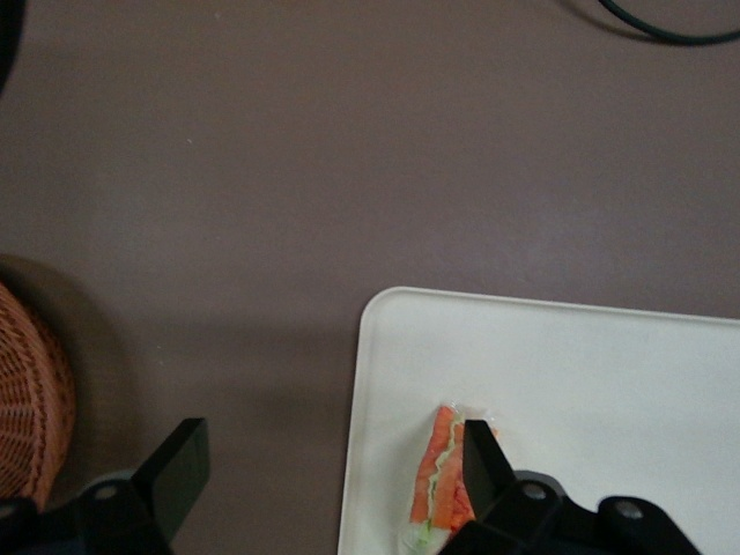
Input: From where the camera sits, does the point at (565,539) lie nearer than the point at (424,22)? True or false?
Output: true
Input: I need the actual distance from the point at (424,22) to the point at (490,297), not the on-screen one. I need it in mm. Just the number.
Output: 239
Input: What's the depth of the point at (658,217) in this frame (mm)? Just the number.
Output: 359
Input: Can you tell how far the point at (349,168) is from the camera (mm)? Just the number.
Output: 382
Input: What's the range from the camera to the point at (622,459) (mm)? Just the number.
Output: 359
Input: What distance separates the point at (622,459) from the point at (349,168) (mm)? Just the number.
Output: 327
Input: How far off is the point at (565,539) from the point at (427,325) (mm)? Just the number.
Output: 275
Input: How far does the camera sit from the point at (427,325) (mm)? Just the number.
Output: 372
